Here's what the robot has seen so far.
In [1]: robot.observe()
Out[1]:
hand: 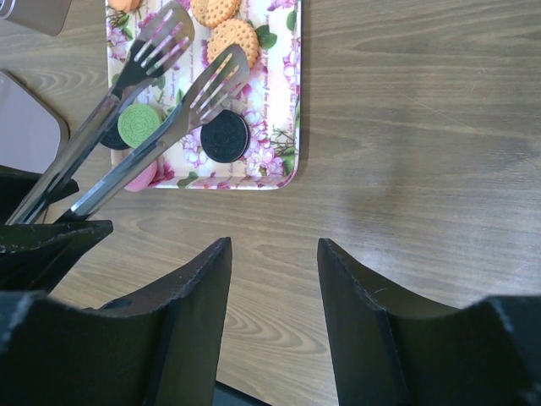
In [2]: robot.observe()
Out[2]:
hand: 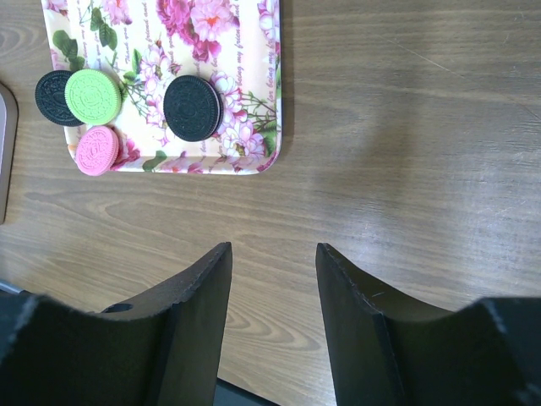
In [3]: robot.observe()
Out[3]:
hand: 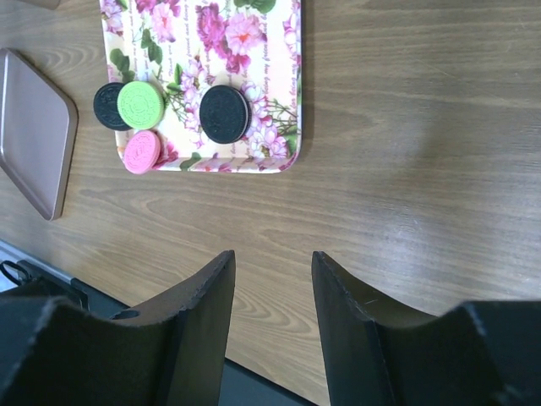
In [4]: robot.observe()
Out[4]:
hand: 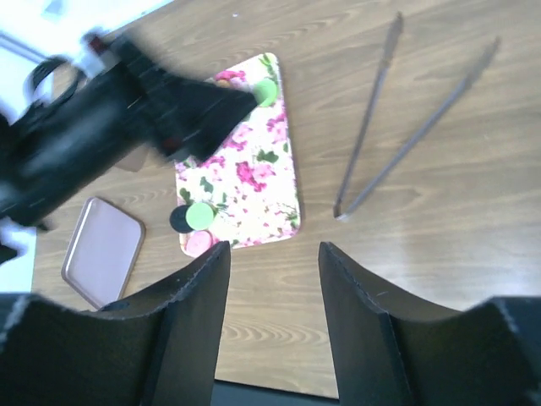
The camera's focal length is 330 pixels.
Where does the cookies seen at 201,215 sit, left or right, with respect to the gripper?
Left.

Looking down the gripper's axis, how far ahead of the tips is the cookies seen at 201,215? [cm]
Roughly 23.9 cm.

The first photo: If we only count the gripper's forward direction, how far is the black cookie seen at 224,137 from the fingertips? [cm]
Roughly 14.5 cm.

